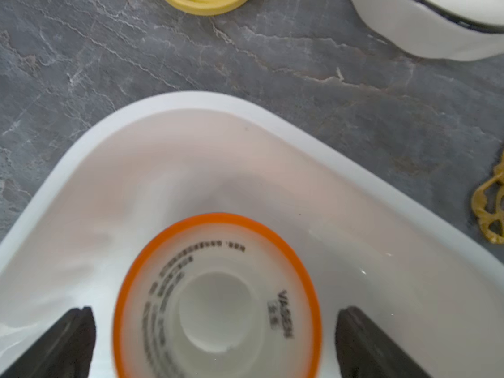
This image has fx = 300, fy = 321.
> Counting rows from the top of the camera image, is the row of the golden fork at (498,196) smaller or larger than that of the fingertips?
The row number is smaller for the golden fork at (498,196).
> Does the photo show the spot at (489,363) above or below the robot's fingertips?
The spot at (489,363) appears below the robot's fingertips in the photo.
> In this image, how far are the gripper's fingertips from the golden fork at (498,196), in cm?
That's about 15.5 cm.
